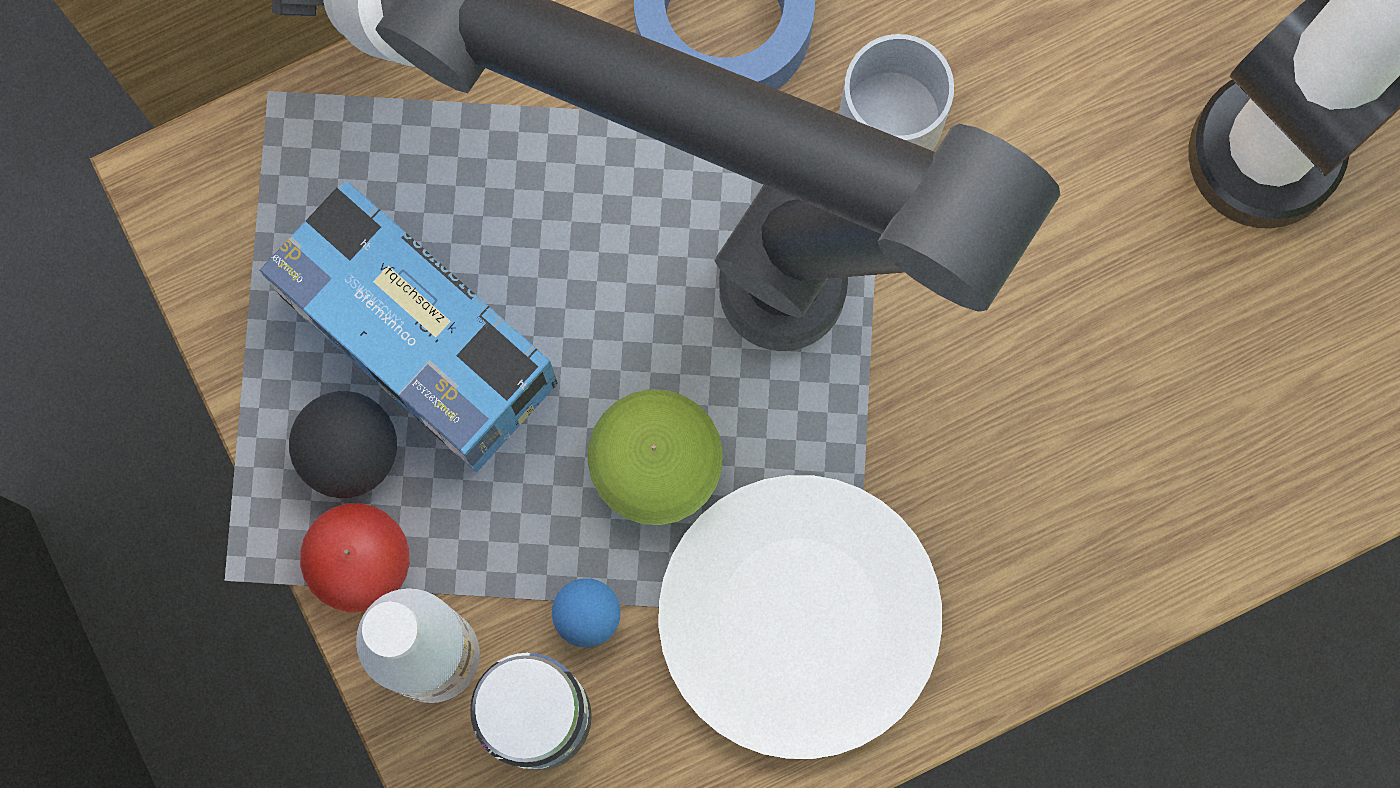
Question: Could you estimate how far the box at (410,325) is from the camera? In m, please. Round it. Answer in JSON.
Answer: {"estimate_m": 1.6}

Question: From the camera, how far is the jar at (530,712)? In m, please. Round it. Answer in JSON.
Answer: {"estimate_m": 1.6}

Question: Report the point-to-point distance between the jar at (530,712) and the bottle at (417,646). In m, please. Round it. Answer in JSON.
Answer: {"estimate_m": 0.1}

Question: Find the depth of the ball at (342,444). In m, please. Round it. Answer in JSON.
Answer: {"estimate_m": 1.6}

